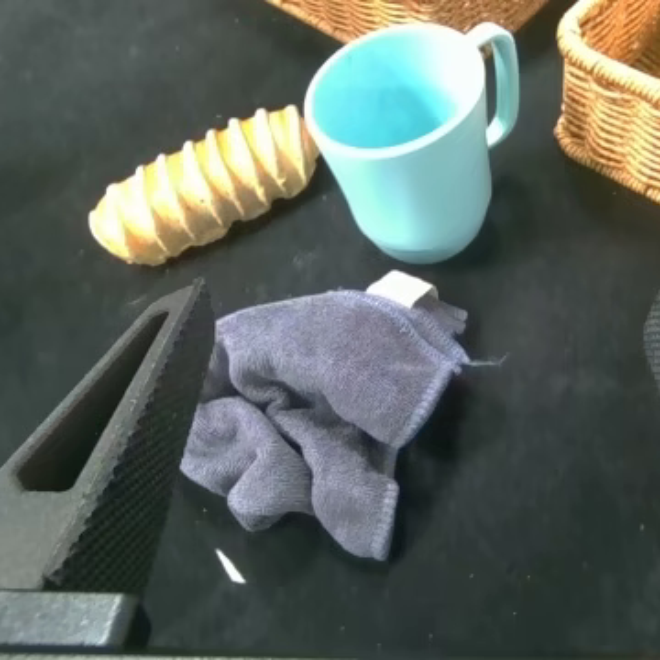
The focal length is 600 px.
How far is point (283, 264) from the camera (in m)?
0.345
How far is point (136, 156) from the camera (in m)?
0.422
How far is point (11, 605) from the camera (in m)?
0.064
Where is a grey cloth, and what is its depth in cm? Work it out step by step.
Pixel: (338, 363)
Edges: (298, 510), (355, 292)
Size in the image = √((355 - 298)² + (510 - 292)²) = 225 px
Real size ≈ 9.7 cm
Distance = focal length × real size / size in the image = 600 × 9.7 / 225 = 25.9 cm
